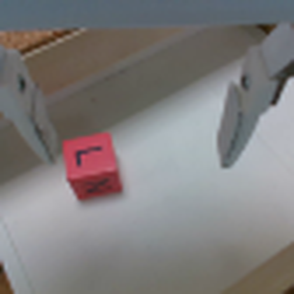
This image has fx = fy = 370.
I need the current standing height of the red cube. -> Its top is 3.4 cm up.
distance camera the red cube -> I'd say 25.7 cm.
